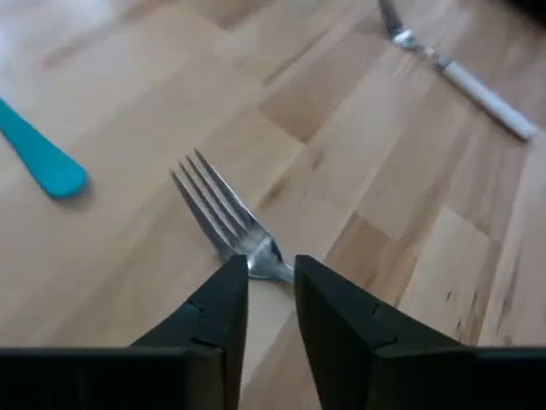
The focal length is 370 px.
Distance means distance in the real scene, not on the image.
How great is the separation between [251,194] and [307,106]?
82 millimetres

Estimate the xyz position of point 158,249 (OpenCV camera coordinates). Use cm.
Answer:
(-5.2, 2.0, 16.2)

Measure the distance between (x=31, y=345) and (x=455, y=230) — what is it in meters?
0.23

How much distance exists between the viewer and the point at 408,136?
26.0cm

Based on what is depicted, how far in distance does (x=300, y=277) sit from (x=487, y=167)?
0.23m

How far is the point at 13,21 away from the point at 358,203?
22.2 centimetres

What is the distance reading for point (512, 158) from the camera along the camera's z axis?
28.6 cm

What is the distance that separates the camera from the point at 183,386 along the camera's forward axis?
3.4cm

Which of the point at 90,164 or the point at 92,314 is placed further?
the point at 90,164

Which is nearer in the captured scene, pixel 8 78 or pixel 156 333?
pixel 156 333

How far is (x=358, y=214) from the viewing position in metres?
0.21

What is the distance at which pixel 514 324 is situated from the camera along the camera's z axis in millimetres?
210

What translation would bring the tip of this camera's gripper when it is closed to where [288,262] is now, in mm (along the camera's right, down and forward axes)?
(7, 8, 72)

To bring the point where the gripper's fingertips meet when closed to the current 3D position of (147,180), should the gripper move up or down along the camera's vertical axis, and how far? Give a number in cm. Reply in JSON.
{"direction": "up", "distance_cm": 3.2}

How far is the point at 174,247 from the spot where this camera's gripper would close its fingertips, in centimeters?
7.2

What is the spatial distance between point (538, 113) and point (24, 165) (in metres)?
0.39

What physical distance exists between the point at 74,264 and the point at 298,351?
103 millimetres

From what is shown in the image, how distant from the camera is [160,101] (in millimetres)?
204

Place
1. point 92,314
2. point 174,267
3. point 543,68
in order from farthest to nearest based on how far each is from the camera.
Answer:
point 543,68 > point 174,267 > point 92,314

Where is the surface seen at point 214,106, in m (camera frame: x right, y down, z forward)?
(-0.035, -0.058, 0.215)

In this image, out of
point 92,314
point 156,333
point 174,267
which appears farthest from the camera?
point 174,267

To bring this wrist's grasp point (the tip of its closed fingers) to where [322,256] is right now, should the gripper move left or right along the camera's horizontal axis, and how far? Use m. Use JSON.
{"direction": "right", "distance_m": 0.024}

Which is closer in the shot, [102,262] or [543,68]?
[102,262]

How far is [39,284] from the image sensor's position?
0.14 metres

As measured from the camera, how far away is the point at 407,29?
0.33 metres

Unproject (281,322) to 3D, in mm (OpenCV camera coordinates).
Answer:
(3, 53, 166)

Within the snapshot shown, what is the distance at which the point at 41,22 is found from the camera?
0.20 meters
